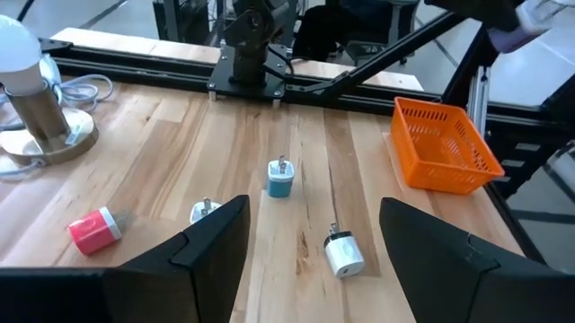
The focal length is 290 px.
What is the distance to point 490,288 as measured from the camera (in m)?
0.057

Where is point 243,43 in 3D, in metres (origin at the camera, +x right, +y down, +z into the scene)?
(-0.069, -0.182, 0.438)

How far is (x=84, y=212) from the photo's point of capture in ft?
1.009

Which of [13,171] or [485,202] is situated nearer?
[13,171]

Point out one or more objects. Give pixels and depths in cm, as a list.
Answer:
- teal block (280,178): 33.5 cm

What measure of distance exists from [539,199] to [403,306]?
5.812 ft

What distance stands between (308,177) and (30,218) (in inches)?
12.12

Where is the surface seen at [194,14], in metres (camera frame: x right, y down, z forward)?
(-0.610, -0.959, 1.852)

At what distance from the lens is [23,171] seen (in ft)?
1.087

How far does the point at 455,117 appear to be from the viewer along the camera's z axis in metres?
0.462

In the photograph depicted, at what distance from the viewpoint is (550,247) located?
1314 mm

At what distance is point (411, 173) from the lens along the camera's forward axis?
0.375 m

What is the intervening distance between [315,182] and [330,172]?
0.030 meters

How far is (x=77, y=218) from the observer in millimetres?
301

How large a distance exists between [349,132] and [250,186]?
19.9 cm

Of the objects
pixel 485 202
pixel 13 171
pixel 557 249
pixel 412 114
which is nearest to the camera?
pixel 13 171

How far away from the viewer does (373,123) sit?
1.656 ft
